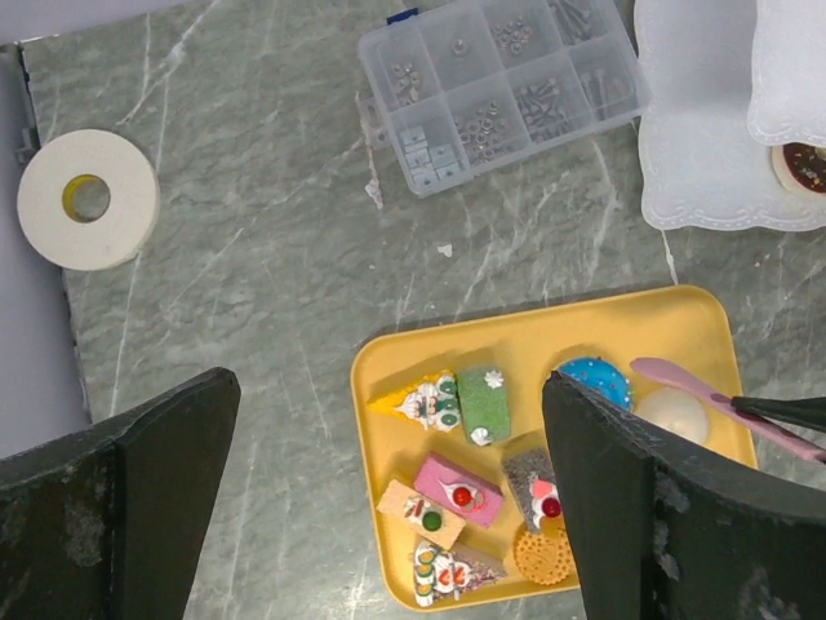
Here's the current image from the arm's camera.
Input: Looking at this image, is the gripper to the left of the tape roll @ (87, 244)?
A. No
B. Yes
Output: A.
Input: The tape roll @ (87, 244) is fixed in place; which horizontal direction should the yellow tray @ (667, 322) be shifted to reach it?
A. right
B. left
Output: B.
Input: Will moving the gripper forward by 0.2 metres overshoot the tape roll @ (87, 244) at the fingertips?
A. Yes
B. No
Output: B.
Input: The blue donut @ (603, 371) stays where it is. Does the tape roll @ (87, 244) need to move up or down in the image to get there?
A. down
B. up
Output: A.
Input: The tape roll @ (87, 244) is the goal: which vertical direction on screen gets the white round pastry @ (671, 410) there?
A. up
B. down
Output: A.
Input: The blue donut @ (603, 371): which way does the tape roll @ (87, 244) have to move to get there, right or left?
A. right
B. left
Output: A.
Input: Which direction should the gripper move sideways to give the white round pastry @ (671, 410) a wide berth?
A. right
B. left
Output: B.
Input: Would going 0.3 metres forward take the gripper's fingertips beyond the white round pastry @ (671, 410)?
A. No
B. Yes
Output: B.
